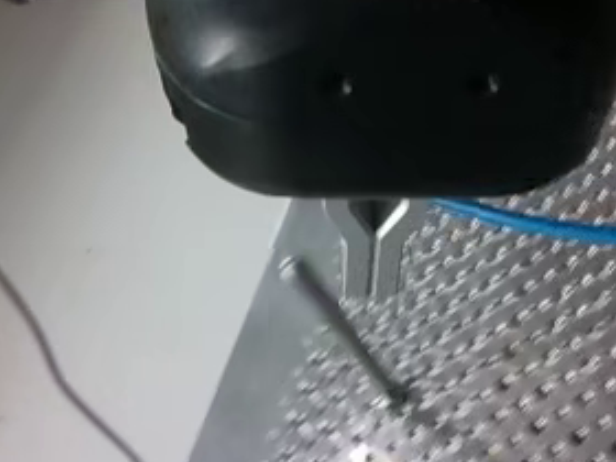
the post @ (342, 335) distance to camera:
30.4 cm
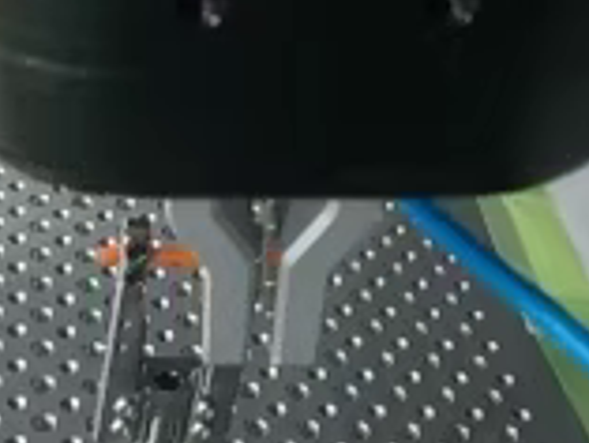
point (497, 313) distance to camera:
51.5 cm
